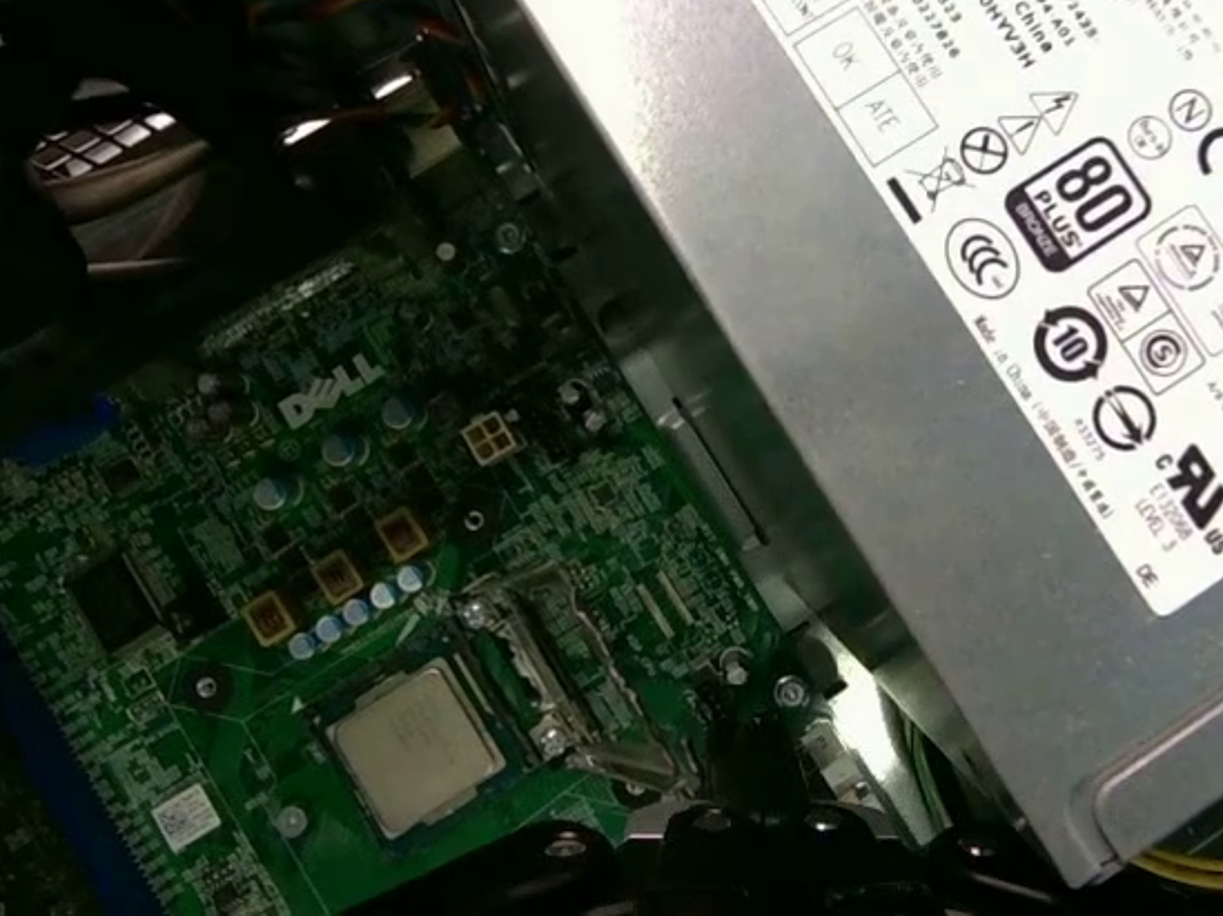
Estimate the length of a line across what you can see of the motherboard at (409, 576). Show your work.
Physical size ≈ 15.9 cm
Edge pixels: (87, 773), (654, 428)
Apparent size = √((654 - 87)² + (773 - 428)²) = 664 px
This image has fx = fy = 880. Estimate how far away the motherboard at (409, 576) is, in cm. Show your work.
Depth = focal length · physical size / apparent size = 880 · 15.9 / 664 = 21.1 cm
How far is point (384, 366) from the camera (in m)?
0.22
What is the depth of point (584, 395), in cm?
21.9
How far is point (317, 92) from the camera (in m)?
0.17
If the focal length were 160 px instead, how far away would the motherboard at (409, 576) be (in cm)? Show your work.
Depth = focal length · physical size / apparent size = 160 · 15.9 / 664 = 3.8 cm
